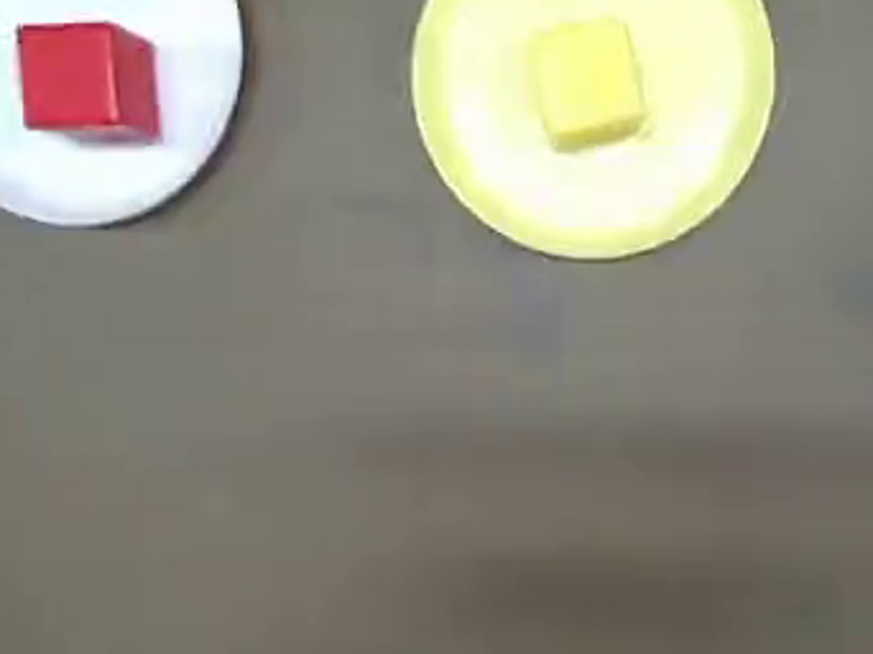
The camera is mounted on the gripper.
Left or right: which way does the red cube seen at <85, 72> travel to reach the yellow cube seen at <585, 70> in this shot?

right

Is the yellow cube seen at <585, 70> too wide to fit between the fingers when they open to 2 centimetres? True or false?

true

